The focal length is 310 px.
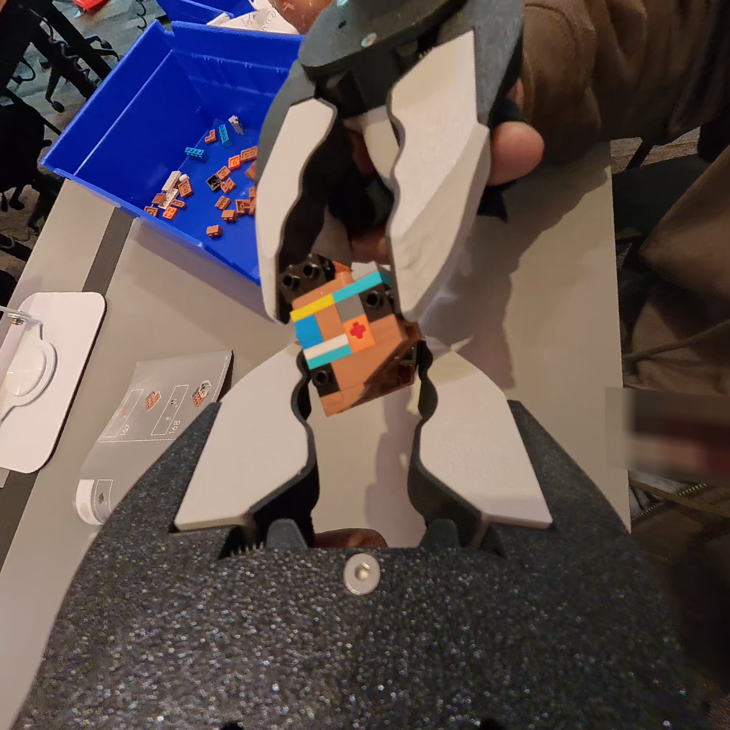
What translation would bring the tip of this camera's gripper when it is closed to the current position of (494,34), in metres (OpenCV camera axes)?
(0.039, -0.088, -0.054)

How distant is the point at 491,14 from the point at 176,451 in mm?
156

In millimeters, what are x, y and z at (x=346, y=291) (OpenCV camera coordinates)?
(-6, -23, 97)

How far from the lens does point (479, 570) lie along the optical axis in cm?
5.0

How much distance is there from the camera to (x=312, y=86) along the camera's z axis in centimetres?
12.5

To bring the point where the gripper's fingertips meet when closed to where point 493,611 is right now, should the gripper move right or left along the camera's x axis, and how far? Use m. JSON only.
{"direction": "right", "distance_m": 0.020}

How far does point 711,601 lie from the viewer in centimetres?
22.7

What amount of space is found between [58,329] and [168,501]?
493mm

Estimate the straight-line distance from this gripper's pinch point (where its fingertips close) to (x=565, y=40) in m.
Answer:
0.21

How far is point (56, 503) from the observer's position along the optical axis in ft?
1.07

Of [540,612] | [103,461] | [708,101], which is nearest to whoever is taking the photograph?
[540,612]

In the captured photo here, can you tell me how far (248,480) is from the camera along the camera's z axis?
69 millimetres

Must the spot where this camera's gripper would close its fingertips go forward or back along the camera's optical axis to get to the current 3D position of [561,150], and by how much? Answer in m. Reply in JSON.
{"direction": "forward", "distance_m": 0.092}

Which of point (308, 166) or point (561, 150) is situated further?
point (561, 150)

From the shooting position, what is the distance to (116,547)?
0.188 ft

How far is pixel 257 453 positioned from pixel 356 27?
0.16 meters

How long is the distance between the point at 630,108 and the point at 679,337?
0.18 m

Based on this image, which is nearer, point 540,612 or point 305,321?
point 540,612

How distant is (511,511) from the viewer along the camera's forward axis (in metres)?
0.06

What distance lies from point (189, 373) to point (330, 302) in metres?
0.28

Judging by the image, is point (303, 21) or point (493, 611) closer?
point (493, 611)

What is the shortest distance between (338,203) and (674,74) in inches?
10.26

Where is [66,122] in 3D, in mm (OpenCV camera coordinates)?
(-2238, -1821, 2298)

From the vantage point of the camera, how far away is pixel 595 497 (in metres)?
0.07

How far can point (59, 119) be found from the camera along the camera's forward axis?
7.660ft

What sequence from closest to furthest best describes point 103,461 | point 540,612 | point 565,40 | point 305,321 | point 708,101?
point 540,612
point 305,321
point 565,40
point 708,101
point 103,461

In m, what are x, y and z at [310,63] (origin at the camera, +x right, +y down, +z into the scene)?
(-0.022, -0.121, 0.123)
